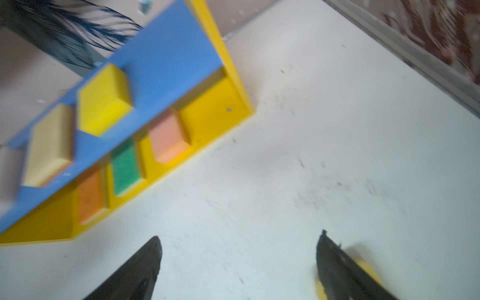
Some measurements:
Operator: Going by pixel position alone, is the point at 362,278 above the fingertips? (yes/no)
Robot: No.
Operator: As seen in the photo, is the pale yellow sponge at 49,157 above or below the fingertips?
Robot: In the photo, the pale yellow sponge at 49,157 is above the fingertips.
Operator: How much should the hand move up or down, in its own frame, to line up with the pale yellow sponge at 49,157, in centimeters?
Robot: Move the gripper 3.4 centimeters down.
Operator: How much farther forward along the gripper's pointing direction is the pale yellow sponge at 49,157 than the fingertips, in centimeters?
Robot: Still 15.2 centimeters.
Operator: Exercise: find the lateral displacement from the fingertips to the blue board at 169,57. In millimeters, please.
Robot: That's 103 millimeters to the left.
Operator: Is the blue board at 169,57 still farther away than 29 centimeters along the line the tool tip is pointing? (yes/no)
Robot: no
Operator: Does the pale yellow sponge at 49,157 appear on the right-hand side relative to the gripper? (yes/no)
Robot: no
